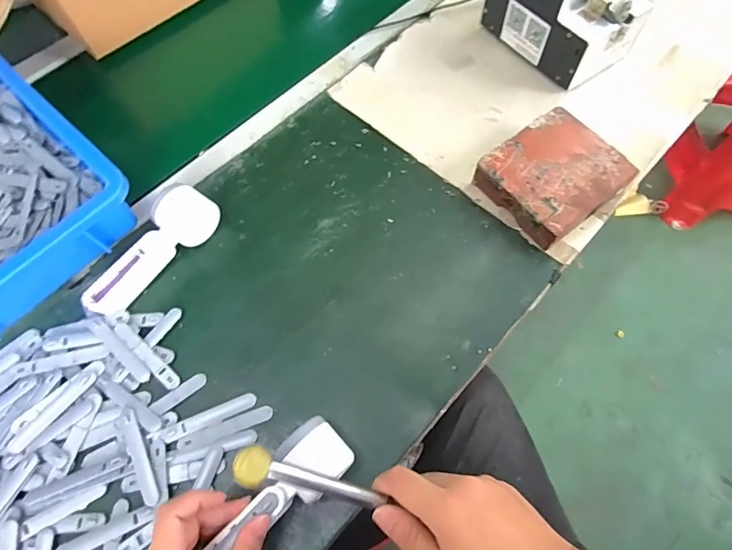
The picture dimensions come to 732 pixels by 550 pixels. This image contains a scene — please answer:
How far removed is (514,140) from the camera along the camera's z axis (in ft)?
1.79

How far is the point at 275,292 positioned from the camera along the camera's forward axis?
519mm

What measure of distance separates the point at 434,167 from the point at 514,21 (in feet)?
0.82

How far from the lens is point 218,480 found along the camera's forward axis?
1.422ft

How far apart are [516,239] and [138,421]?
18.28 inches

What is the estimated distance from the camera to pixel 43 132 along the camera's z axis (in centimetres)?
55.5

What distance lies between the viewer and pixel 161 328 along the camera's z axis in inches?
19.57

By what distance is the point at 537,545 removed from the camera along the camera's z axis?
0.29m

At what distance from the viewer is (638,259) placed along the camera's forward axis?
1.28 m

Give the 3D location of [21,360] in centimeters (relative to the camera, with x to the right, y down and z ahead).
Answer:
(-37.5, 9.3, 47.9)

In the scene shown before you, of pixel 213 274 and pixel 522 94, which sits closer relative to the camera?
pixel 213 274

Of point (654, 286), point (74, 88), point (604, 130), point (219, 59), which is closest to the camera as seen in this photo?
point (604, 130)

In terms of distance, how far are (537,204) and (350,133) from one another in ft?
0.87

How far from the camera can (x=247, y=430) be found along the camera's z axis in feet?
1.48

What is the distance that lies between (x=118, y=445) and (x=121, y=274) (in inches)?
7.11

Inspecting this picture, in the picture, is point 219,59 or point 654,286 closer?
point 219,59

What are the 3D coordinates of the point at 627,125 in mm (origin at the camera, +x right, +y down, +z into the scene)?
(356, -204, 602)

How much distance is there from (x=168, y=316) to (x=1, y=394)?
7.11 inches

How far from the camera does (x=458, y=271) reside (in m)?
0.51

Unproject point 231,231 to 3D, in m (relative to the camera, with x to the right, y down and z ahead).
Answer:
(-0.168, -0.054, 0.551)

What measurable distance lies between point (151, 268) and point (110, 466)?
0.21 meters

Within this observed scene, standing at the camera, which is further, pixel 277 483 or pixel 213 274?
pixel 213 274

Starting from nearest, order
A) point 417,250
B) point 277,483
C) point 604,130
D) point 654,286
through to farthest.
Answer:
point 277,483 < point 417,250 < point 604,130 < point 654,286
